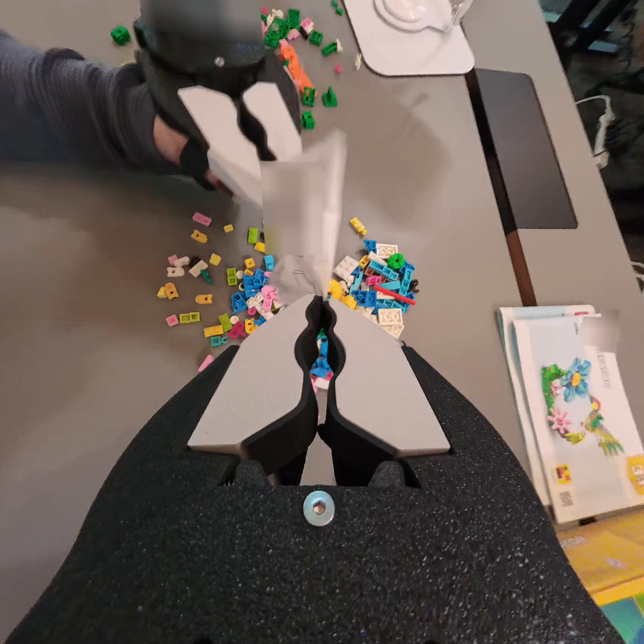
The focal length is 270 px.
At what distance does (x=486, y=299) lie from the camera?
0.998 ft

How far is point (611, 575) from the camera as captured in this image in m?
0.203

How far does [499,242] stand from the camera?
12.81 inches

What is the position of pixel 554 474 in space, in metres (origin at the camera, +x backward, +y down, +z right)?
(-0.266, 0.150, 0.228)

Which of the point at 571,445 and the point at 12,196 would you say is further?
the point at 571,445

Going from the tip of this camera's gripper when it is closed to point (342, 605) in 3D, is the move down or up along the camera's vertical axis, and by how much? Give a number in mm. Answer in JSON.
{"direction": "down", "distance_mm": 51}

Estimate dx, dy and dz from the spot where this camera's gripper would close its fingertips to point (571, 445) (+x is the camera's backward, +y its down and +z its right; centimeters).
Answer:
(-13.3, 13.6, 25.4)

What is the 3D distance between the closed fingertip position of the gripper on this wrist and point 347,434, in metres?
0.084

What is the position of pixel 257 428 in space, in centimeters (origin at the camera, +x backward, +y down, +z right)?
(-6.7, 2.6, -1.6)

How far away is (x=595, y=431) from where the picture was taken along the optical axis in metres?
0.284

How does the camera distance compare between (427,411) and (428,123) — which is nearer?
(427,411)

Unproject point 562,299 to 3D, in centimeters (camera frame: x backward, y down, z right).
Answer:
(-32.1, -2.7, 28.6)

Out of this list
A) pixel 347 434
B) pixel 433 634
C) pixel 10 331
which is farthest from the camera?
pixel 10 331

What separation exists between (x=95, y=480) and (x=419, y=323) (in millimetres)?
313

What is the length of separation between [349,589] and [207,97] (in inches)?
8.81

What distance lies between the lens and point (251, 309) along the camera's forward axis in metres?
0.255

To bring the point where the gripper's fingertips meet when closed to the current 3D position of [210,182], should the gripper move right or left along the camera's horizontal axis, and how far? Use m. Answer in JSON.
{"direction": "left", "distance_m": 0.079}

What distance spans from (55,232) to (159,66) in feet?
0.609

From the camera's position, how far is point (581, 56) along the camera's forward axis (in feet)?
5.368

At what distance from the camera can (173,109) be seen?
15.2 cm

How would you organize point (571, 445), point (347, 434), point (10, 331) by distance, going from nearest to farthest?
1. point (347, 434)
2. point (10, 331)
3. point (571, 445)

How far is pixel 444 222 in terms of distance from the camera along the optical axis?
1.047 feet

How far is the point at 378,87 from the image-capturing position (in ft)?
1.150

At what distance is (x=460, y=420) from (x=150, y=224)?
0.997 feet

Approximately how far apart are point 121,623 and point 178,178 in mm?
330

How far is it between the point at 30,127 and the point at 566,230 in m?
0.566

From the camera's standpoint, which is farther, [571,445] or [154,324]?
[571,445]
